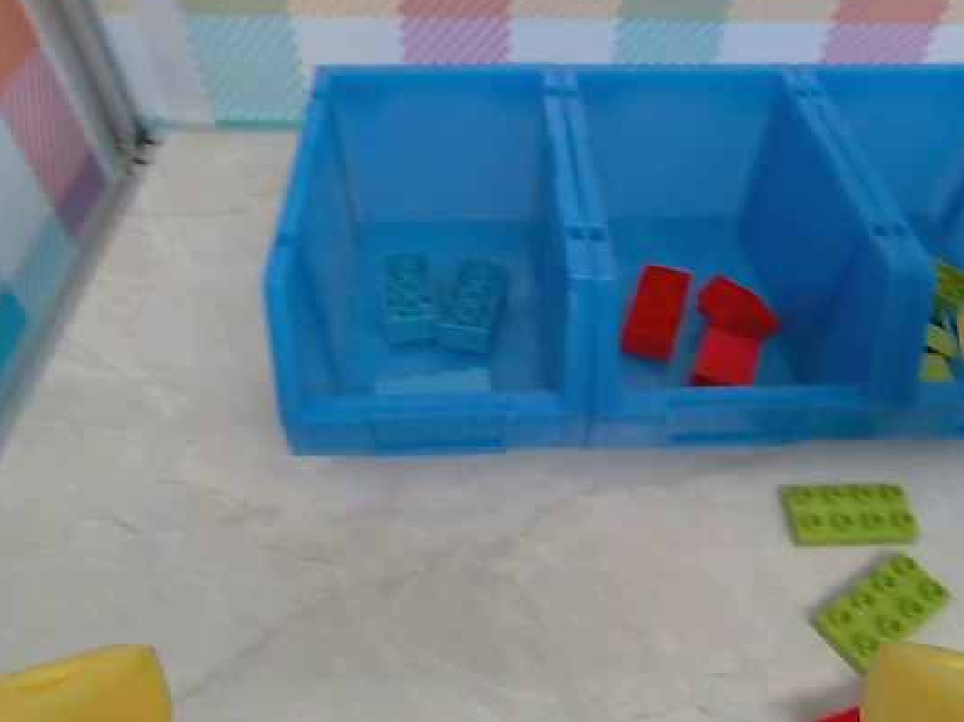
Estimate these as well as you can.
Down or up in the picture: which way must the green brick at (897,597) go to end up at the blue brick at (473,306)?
up
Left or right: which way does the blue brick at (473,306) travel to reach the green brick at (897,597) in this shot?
right
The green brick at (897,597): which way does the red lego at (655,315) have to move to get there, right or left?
right
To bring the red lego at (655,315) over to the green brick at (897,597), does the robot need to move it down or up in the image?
down
